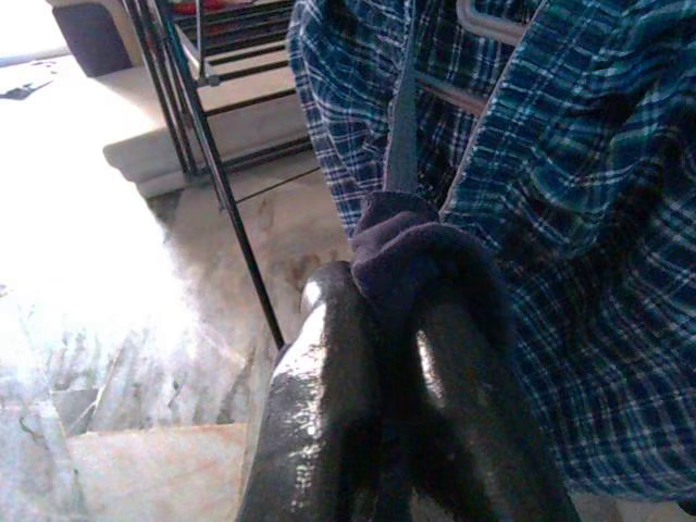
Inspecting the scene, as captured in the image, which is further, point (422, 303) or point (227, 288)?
point (227, 288)

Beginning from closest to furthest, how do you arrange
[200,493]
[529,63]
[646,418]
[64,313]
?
[529,63]
[646,418]
[200,493]
[64,313]

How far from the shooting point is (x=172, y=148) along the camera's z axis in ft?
3.691

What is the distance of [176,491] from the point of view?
26.46 inches

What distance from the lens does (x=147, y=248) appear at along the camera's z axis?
3.429ft

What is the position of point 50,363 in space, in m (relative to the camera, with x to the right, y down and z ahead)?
(-0.584, 0.197, 0.843)

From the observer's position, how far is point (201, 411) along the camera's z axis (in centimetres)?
75.5

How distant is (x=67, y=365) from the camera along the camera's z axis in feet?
2.748

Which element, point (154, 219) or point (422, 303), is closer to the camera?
point (422, 303)

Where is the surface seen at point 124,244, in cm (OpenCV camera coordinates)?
(-55.5, -4.2, 106.4)

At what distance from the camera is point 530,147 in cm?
14.9

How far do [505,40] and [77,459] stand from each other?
0.858m

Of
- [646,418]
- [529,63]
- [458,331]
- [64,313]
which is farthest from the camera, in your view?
[64,313]

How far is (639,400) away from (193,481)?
681mm

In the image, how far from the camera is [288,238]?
1.038 m

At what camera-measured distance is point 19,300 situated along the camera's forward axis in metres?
0.959

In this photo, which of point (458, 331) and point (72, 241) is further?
point (72, 241)

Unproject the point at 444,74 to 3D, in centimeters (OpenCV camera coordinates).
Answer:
(3.8, -7.7, 18.2)

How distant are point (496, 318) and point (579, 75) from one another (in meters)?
0.101

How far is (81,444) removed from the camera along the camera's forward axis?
2.408 ft

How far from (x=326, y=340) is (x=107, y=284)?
41.77 inches

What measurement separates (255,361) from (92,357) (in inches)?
12.74

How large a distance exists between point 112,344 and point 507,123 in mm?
911
